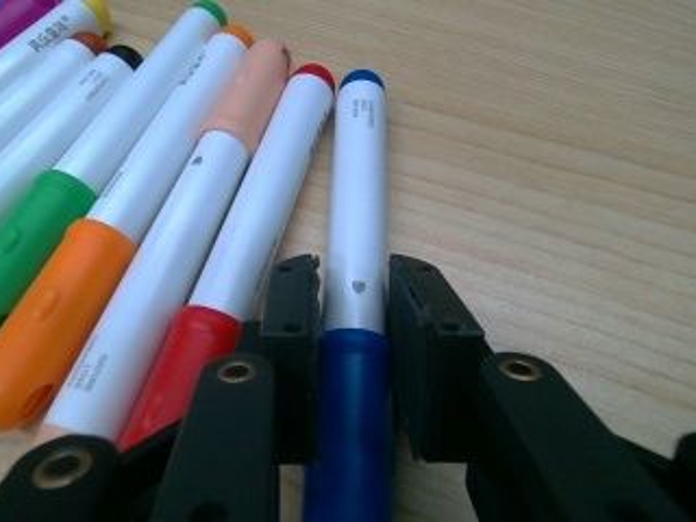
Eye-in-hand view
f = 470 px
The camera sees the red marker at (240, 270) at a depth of 10.4 cm.
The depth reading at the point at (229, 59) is 14.4 cm.
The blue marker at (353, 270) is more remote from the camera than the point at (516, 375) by 2.7 cm.
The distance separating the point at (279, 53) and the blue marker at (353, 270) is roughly 9.0 cm.
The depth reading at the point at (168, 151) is 12.1 cm.
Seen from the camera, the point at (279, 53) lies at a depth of 15.0 cm.
